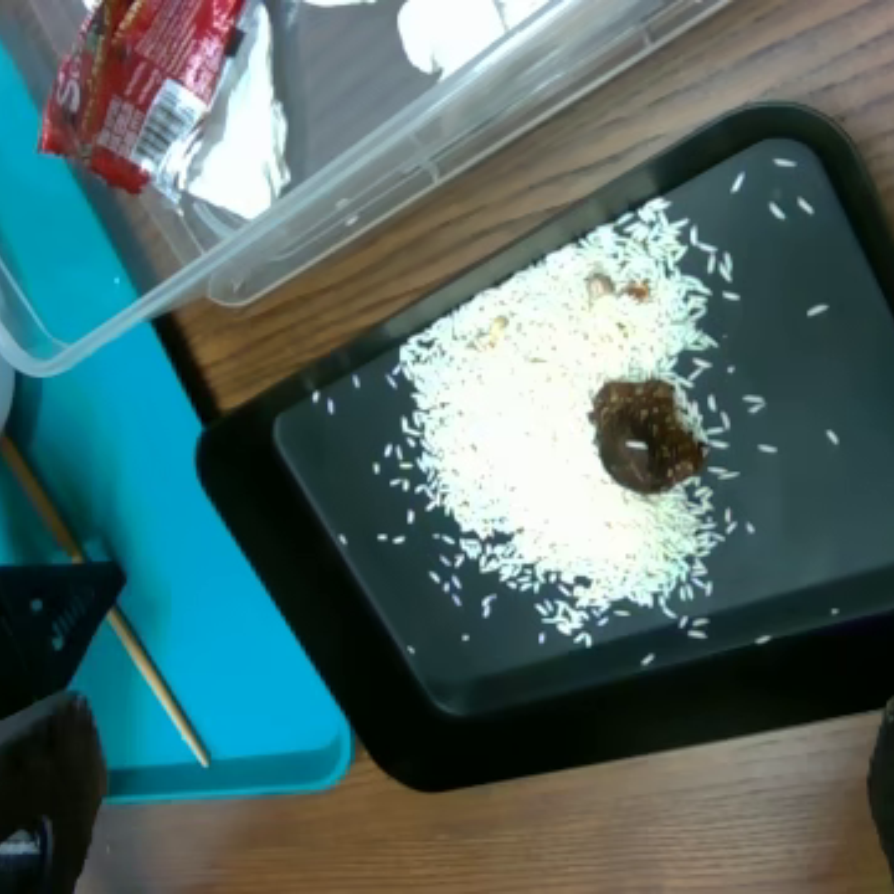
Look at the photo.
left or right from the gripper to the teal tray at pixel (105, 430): Left
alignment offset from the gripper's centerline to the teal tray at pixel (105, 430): 7.6 inches to the left, 3.6 inches down
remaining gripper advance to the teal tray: 11.9 inches
